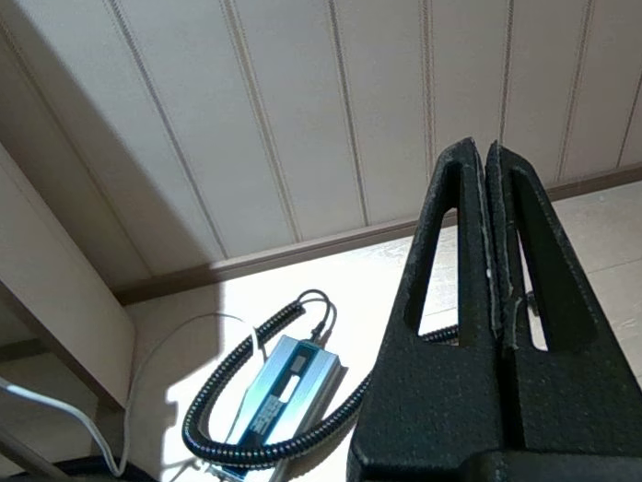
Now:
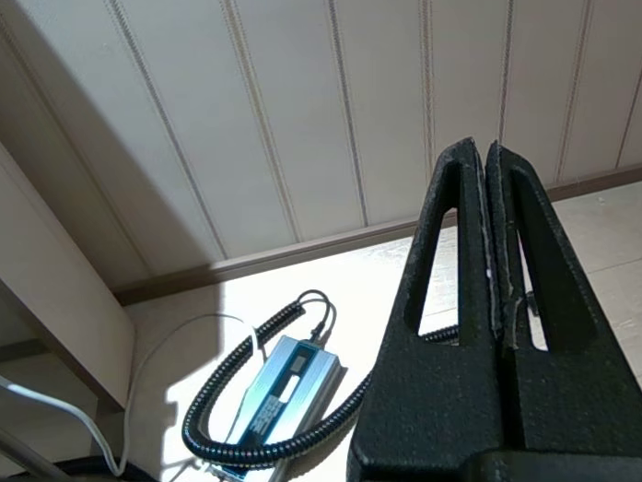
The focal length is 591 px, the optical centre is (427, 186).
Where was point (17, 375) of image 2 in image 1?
[17, 376]
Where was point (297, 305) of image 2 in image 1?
[297, 305]
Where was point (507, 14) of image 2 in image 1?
[508, 13]
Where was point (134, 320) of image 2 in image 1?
[135, 319]
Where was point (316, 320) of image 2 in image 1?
[316, 319]
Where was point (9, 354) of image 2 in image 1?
[9, 354]
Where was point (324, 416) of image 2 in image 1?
[324, 416]
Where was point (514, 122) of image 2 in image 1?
[514, 122]
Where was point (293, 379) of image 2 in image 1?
[293, 379]
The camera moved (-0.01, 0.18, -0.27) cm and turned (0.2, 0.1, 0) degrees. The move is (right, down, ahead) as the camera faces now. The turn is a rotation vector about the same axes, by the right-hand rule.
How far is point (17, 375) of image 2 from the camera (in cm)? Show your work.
Match in image 1: (17, 376)
Lens distortion: small
Corrected for the turn = (17, 376) rotated by (-0.2, -0.1, 0) degrees = (15, 379)
Disparity in y = 379 - 375 = 4 px, too small to triangulate
Depth by eye ≈ 86.3 cm
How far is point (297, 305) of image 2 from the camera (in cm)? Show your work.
Match in image 1: (297, 305)
Lens distortion: small
Corrected for the turn = (297, 305) rotated by (-0.2, -0.1, 0) degrees = (296, 307)
Disparity in y = 307 - 305 = 2 px, too small to triangulate
Depth by eye ≈ 90.2 cm
